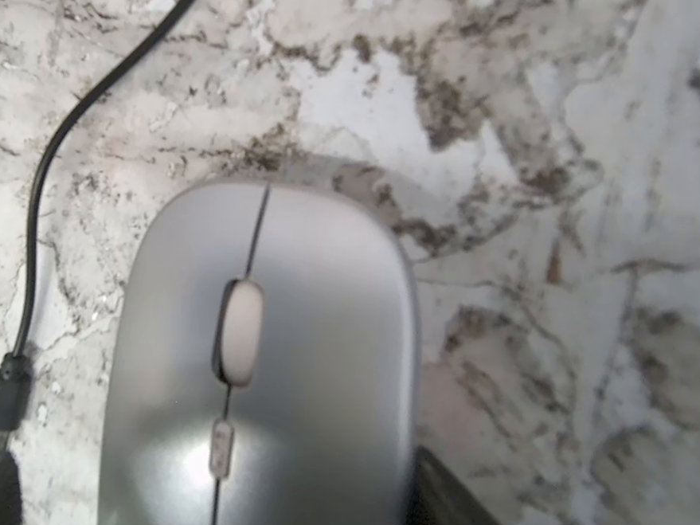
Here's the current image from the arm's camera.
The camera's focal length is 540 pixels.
pixel (654,330) observed depth:
101 mm.
point-to-point distance pixel (633,165)–the silver wireless mouse @ (256,369):
66 mm.
the silver wireless mouse @ (256,369) depth (from camera):
90 mm.
pixel (275,93) / pixel (414,2) distance:
30 mm.
